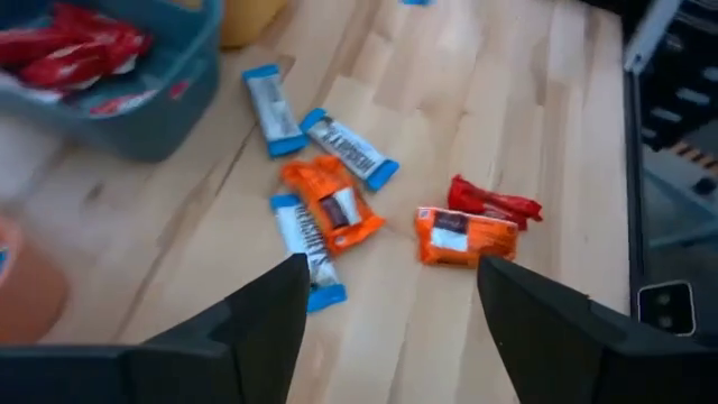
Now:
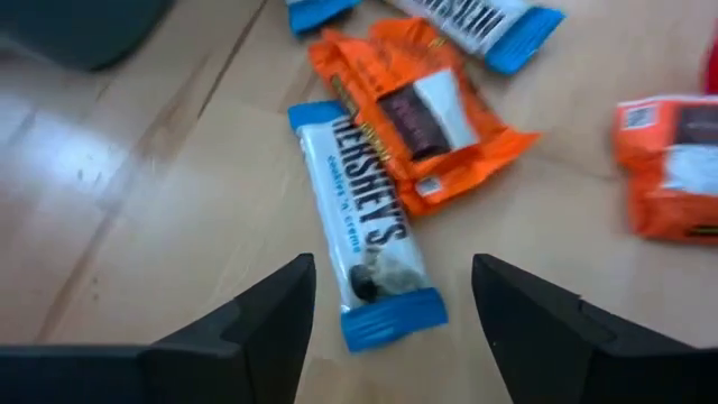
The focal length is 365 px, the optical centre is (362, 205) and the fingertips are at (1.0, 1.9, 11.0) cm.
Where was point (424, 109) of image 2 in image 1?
[338, 206]
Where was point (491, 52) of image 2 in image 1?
[368, 178]
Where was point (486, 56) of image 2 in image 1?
[366, 179]
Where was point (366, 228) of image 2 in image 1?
[312, 258]
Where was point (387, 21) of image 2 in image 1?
[320, 158]
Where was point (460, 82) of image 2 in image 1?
[354, 193]
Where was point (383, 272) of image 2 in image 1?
[320, 278]
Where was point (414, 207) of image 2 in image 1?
[333, 249]
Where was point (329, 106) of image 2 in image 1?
[292, 197]
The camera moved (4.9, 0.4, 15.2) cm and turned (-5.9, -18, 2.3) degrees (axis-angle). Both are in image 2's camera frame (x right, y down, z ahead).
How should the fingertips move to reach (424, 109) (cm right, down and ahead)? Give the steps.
In image 1: (338, 206)
Lens distortion: small
Corrected for the turn = (338, 206) rotated by (5.9, 18, -2.3) degrees = (454, 166)
Parallax in y = 166 − 109 = 57 px
Pixels from centre = 166 − 205 = -39 px
Depth = (focal length × move down − pixels from centre × move ahead) / parallax = (365 × 0.4 − (-39) × 15.2) / 57 = (146 − (-592.8)) / 57 = 738.8 / 57 = 13.0 cm
Right of the camera = (x − centre x) × depth / focal length = (424 − 362) × 13.0 / 365 = 2.2 cm
Down from the camera = (y − centre y) × depth / focal length = (109 − 205) × 13.0 / 365 = -3.4 cm
From the fingertips = (right, down, depth) − fingertips = (2.2, -3.4, 13.0) − (1.0, 1.9, 11.0) = (1.2, -5.3, 2.0) cm
Between the fingers? no
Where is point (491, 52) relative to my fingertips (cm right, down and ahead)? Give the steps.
In image 1: (368, 178)
Lens distortion: small
Corrected for the turn = (368, 178) rotated by (5.9, 18, -2.3) degrees = (486, 134)
Parallax in y = 134 − 52 = 82 px
Pixels from centre = 134 − 205 = -71 px
Depth = (focal length × move down − pixels from centre × move ahead) / parallax = (365 × 0.4 − (-71) × 15.2) / 82 = (146 − (-1079.2)) / 82 = 1225.2 / 82 = 14.9 cm
Right of the camera = (x − centre x) × depth / focal length = (491 − 362) × 14.9 / 365 = 5.3 cm
Down from the camera = (y − centre y) × depth / focal length = (52 − 205) × 14.9 / 365 = -6.2 cm
From the fingertips = (right, down, depth) − fingertips = (5.3, -6.2, 14.9) − (1.0, 1.9, 11.0) = (4.3, -8.1, 3.9) cm
Between the fingers? no
